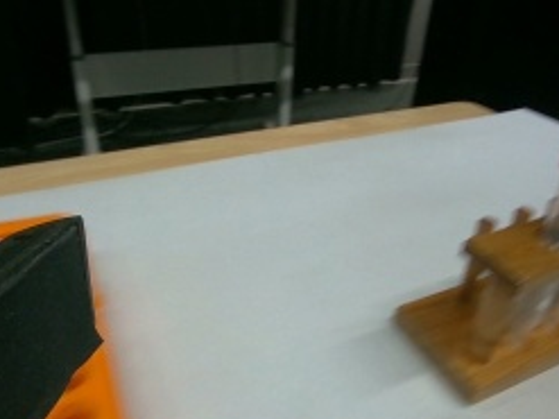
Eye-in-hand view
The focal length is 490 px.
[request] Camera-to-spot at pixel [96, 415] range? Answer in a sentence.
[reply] Its depth is about 186 mm.
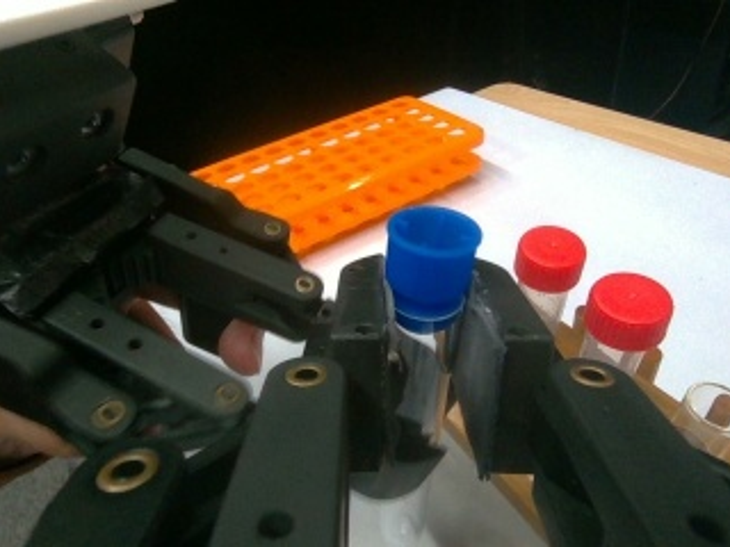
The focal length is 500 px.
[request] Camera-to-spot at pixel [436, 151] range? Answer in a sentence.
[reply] Its depth is about 399 mm.
